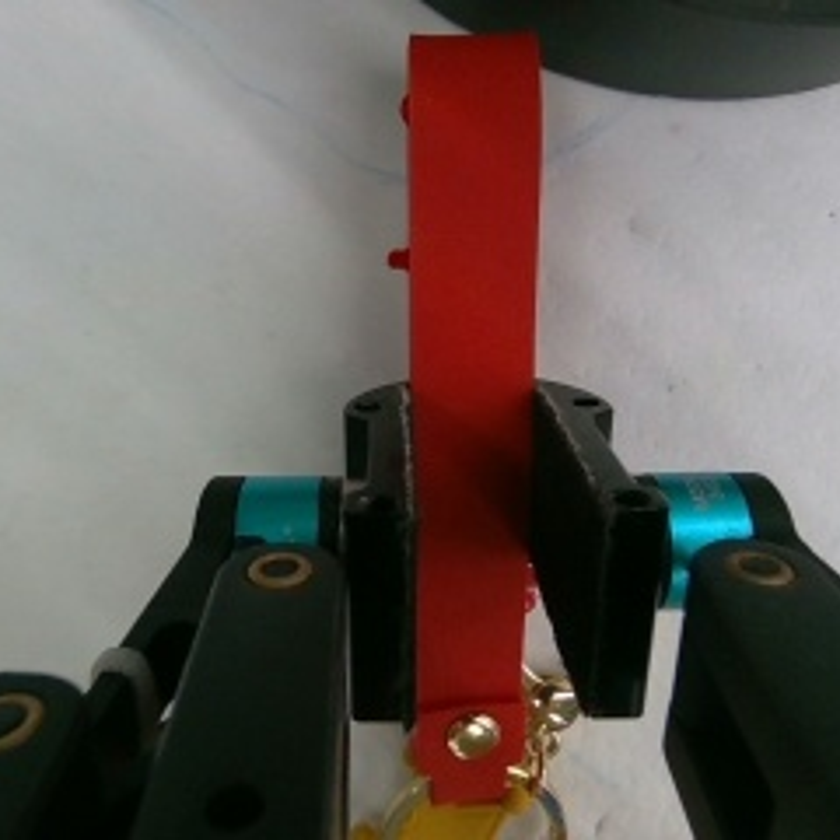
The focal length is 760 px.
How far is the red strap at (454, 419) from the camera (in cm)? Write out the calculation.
True span: about 1.3 cm
Edges: (414, 420), (530, 418)
Span in the image = sqrt((530 - 414)^2 + (420 - 418)^2) = 116 px
Depth = focal length * true span / span in the image = 760 * 1.3 / 116 = 8.5 cm
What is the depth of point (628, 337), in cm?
11.8
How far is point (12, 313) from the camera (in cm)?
11.4
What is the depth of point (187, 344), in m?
0.116
